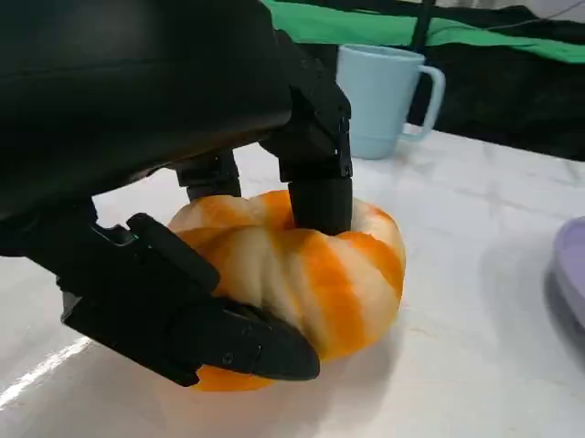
The z-distance from the camera to point 548,164 is forty-one centimetres.
The actual distance between point 111,313 and point 337,289 is close to six centimetres.
Seen from the camera, of point 524,114 and point 36,298 the further one is point 524,114.
In the real scene, point 524,114 and point 473,98 are separated by nine centimetres, point to point.
Of point 337,289 and point 111,313, the one nearer the lens is point 111,313.
Measured from the camera, the farther of point 558,206 and point 473,98 is point 473,98.
